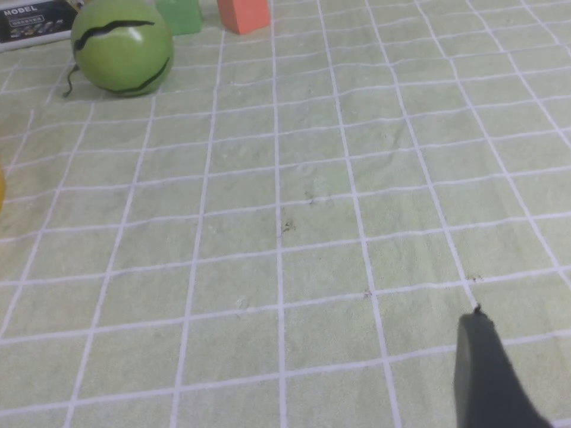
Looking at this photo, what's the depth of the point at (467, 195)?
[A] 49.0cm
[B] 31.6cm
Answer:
B
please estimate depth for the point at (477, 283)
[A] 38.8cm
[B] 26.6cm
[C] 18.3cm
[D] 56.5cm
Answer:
B
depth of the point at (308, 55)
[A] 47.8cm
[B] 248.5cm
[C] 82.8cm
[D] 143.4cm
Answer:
A
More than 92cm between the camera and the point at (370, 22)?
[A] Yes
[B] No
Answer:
B
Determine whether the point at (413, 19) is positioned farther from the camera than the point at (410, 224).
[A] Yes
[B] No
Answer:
A
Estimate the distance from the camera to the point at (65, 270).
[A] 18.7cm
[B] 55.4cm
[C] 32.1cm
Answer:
C
